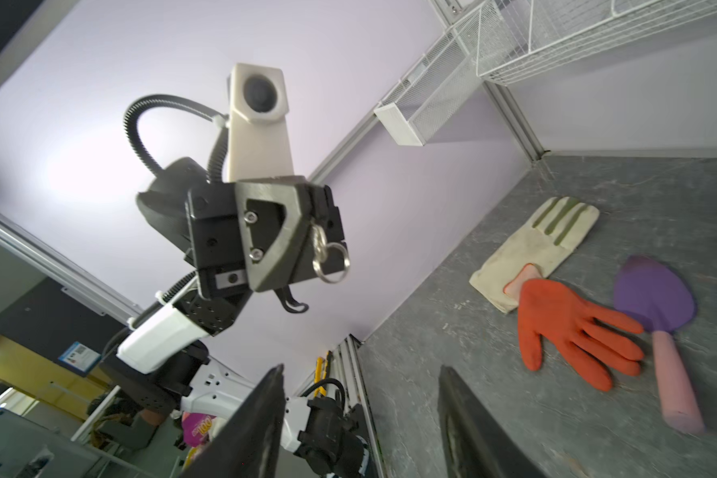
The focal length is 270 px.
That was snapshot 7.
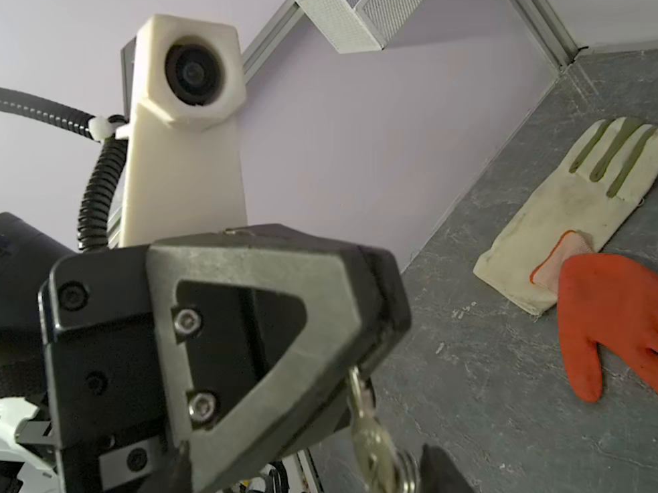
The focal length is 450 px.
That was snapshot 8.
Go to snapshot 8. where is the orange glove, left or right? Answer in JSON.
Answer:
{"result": "right"}
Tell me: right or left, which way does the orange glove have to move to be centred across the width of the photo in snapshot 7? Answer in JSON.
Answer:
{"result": "left"}
